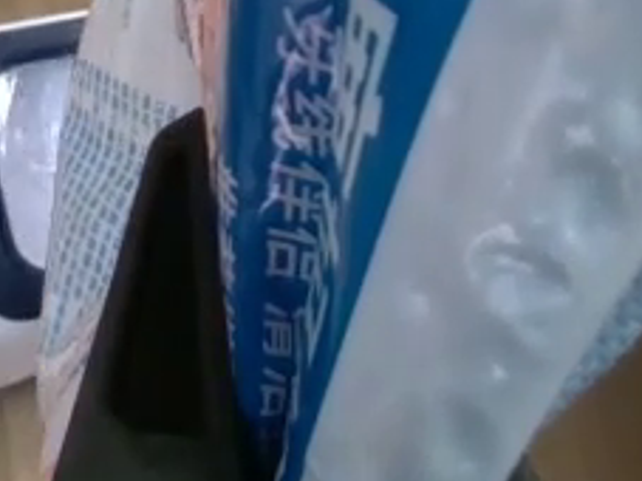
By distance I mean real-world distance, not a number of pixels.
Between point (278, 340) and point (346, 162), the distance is 1.8cm.
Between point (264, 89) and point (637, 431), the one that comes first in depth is point (264, 89).
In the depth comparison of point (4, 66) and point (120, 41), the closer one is point (120, 41).
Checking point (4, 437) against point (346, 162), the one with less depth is point (346, 162).
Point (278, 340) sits 7.0cm from the camera.
